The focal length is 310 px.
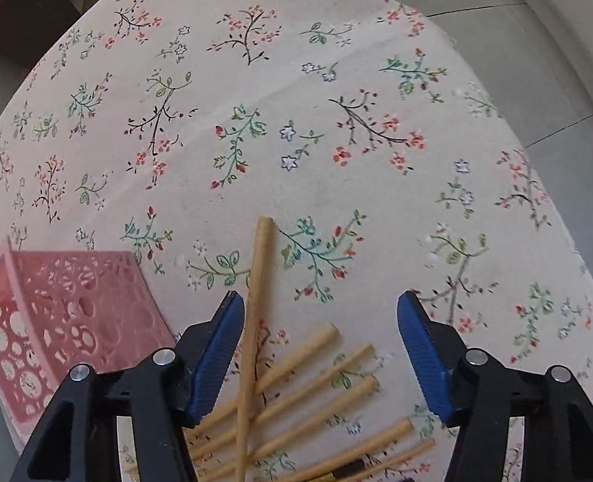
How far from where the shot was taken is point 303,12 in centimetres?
18.9

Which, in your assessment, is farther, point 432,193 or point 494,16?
point 494,16

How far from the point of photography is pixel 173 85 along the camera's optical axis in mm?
195

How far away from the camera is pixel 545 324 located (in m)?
0.168

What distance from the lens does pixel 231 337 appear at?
11.7 centimetres

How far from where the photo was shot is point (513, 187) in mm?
173

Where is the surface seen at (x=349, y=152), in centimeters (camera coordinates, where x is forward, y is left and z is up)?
(18.5, -3.3, 5.5)

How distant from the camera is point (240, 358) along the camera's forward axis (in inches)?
7.48

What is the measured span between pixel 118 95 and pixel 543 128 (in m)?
0.652

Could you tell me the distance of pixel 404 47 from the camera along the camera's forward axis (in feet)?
0.597

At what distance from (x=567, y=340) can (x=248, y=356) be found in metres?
0.248

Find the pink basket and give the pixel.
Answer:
[64, 320]

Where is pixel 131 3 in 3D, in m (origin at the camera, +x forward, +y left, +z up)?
(0.190, 0.163, 0.216)

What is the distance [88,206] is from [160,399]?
0.193 m

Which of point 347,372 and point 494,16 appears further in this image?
point 494,16

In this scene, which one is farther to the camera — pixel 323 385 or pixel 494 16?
pixel 494 16

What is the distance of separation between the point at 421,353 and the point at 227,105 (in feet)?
0.618

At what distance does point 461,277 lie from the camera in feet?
0.578

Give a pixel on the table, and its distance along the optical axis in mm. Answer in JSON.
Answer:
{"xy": [272, 95], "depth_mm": 190}

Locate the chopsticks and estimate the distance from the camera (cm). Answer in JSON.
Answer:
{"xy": [302, 433], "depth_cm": 18.5}
